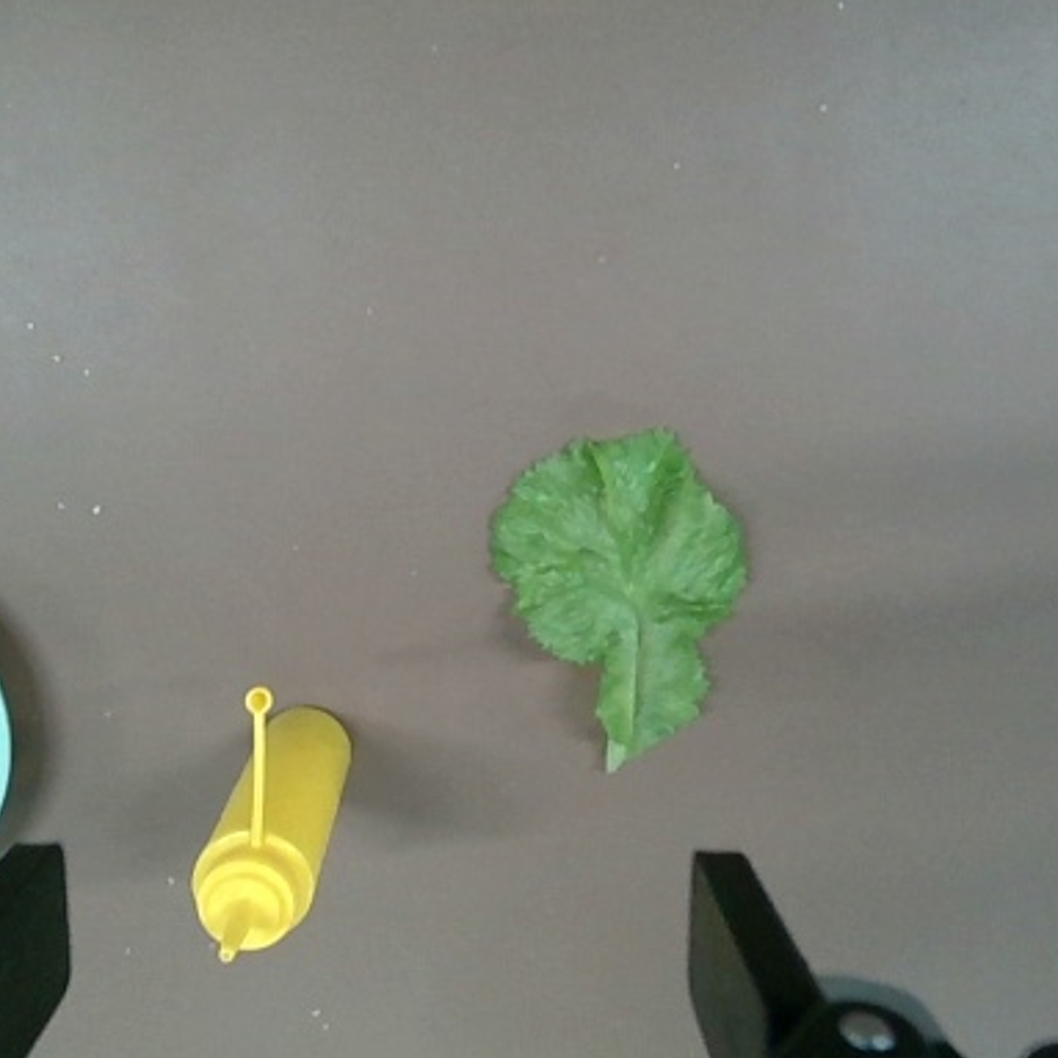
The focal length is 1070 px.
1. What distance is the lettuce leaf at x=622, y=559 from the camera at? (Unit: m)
~0.517 m
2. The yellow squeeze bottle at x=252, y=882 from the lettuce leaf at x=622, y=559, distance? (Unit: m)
~0.225 m
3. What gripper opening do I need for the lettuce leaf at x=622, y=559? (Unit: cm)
~11.3 cm
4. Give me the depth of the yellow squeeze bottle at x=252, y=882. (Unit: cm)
~40.2 cm
